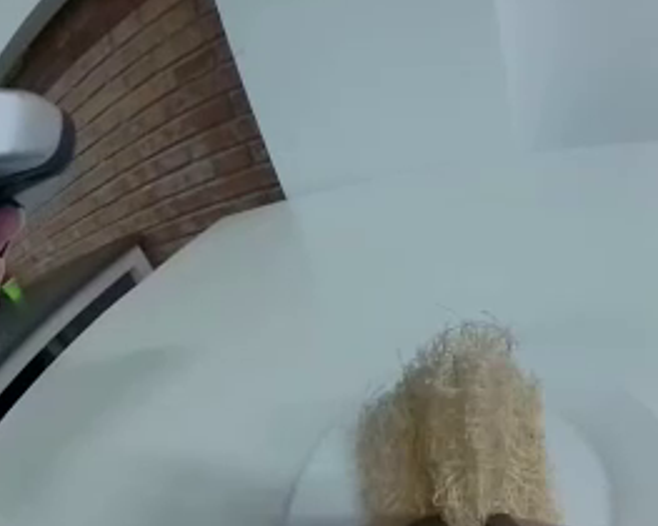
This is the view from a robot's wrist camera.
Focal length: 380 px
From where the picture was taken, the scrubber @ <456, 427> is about 9.7 cm away.
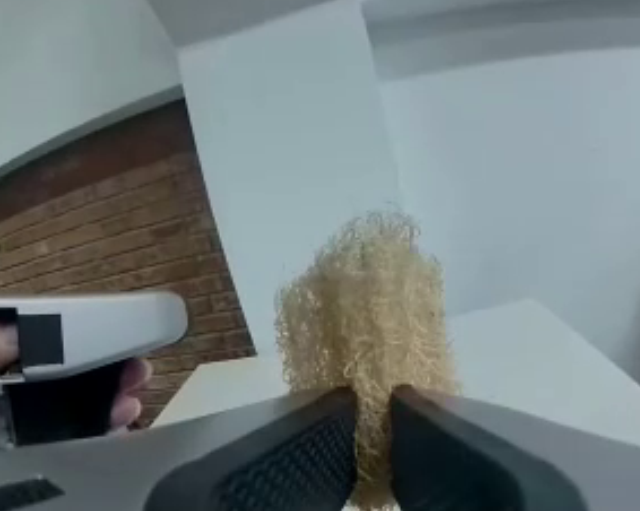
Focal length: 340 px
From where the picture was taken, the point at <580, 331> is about 81.8 cm away.
